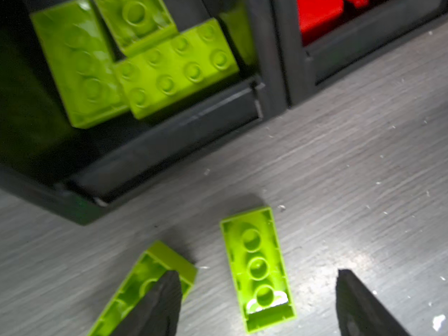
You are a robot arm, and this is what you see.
<question>Which piece, right or left, would the lime green lego at [255, 257] land in if the picture were sliced top to bottom at a point between the green brick at [67, 27] and the lime green lego at [255, 257]?</question>
<answer>right</answer>
<question>If the green brick at [67, 27] were slid right in the camera's view with the gripper held still, would the two get closer?</question>
<answer>yes</answer>
